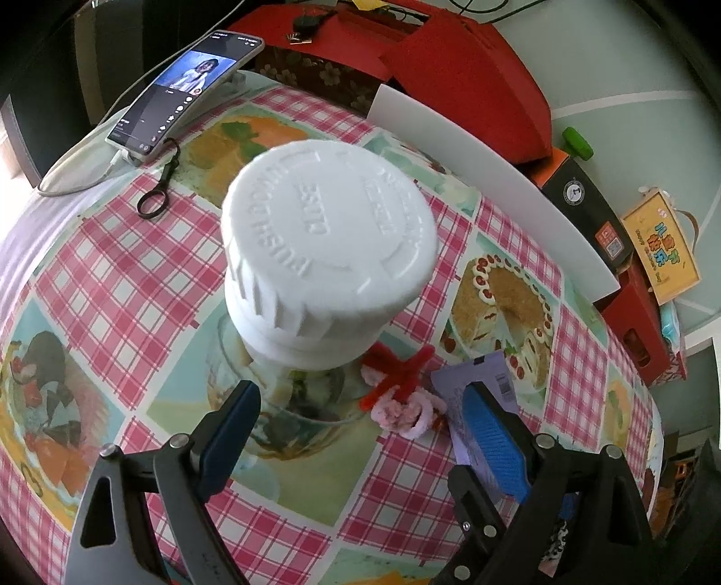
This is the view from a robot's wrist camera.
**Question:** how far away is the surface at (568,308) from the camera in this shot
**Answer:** 0.228 m

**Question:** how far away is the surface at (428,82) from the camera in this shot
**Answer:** 0.217 m

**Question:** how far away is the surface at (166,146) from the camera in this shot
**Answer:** 0.156 m

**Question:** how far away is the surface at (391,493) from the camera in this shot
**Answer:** 0.127 m

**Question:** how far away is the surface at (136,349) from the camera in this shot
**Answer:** 0.111 m

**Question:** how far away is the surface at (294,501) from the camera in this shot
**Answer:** 0.111 m

